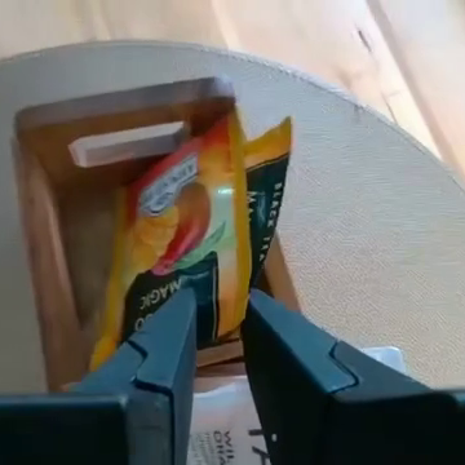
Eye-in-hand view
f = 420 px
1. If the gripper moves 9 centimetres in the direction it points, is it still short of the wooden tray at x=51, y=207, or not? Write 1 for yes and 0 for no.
0
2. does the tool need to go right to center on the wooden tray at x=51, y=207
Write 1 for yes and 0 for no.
0
